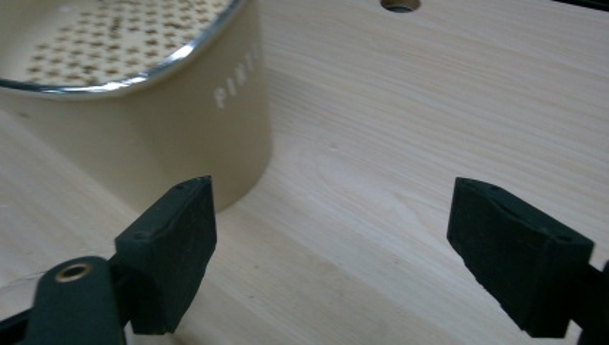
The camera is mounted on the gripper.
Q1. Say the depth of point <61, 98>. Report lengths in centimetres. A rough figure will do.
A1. ~12 centimeters

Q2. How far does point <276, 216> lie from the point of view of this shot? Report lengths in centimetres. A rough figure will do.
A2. ~23 centimeters

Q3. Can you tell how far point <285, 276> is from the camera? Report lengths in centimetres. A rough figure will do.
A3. ~20 centimeters

